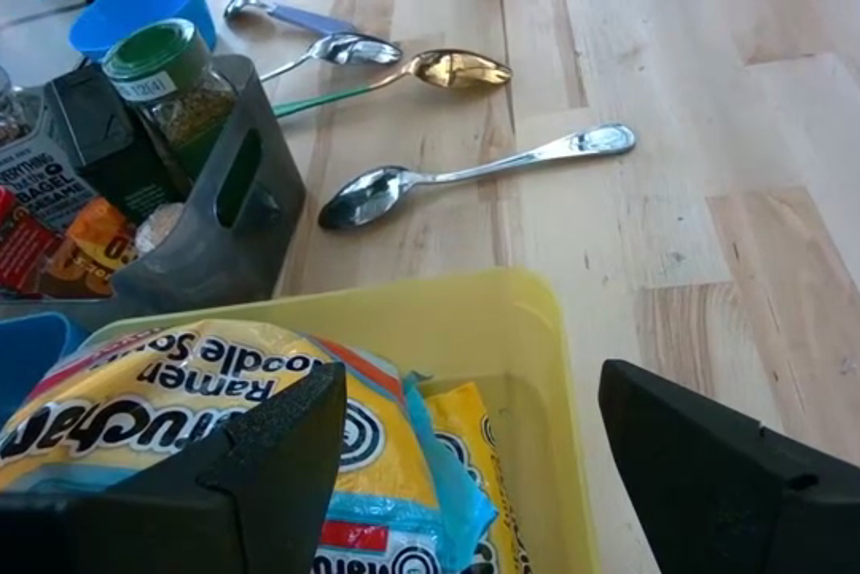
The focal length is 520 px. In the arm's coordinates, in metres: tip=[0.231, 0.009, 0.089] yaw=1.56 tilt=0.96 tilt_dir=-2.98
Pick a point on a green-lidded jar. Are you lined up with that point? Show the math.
Green-lidded jar: pixel (153, 58)
Where the gripper would land if lowered straight down: (522, 494)
Offset right in the image ≈ -0.132 m
Offset up in the image ≈ 0.162 m
Image right, in the arm's axes = (cos(yaw), sin(yaw)) = (cos(1.56), sin(1.56)) = (0.011, 1.000)
Image up, in the arm's axes = (-sin(yaw), cos(yaw)) = (-1.000, 0.011)
Move = offset right × image right + offset up × image up = -0.132 × (0.011, 1.000) + 0.162 × (-1.000, 0.011) = (-0.163, -0.130) m
Target = tip + move = (0.231, 0.009) + (-0.163, -0.130) = (0.068, -0.121) m
Distance to move = √((-0.163)² + (-0.130)²) = 0.208 m
Lined up (within 0.02 m)? 0.208 ≥ 0.02, so no
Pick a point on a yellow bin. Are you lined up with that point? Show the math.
Yellow bin: pixel (448, 298)
Where the gripper would land if lowered straight down: (522, 494)
Offset right in the image ≈ -0.016 m
Offset up in the image ≈ 0.055 m
Image right, in the arm's axes = (cos(yaw), sin(yaw)) = (cos(1.56), sin(1.56)) = (0.011, 1.000)
Image up, in the arm's axes = (-sin(yaw), cos(yaw)) = (-1.000, 0.011)
Move = offset right × image right + offset up × image up = -0.016 × (0.011, 1.000) + 0.055 × (-1.000, 0.011) = (-0.055, -0.015) m
Target = tip + move = (0.231, 0.009) + (-0.055, -0.015) = (0.176, -0.006) m
Distance to move = √((-0.055)² + (-0.015)²) = 0.057 m
Lined up (within 0.02 m)? 0.057 ≥ 0.02, so no
